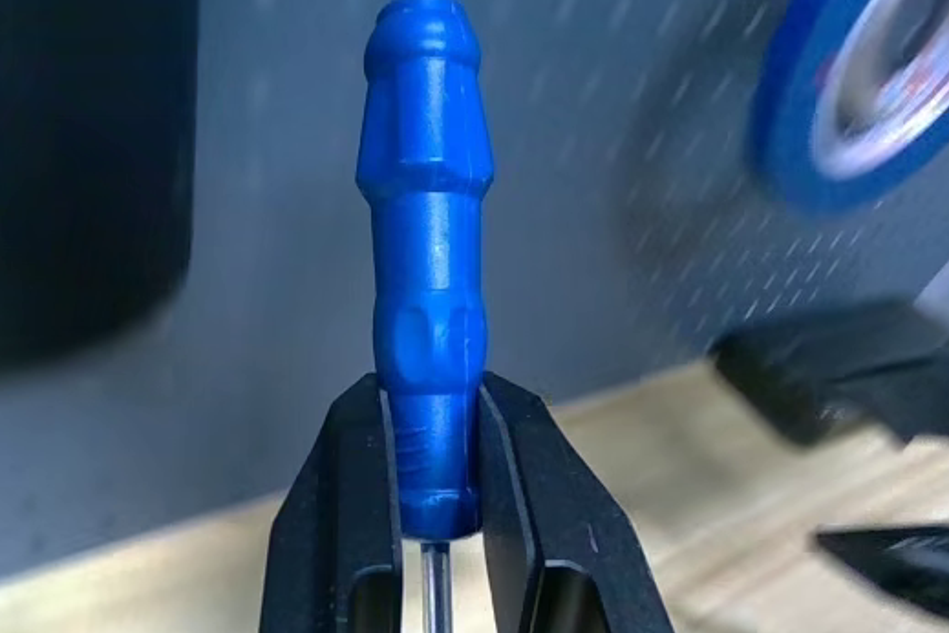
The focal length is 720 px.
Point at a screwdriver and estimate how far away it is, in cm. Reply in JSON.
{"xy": [425, 158], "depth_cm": 11.1}
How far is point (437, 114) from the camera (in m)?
0.113
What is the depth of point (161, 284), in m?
0.216
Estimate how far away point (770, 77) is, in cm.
21.3
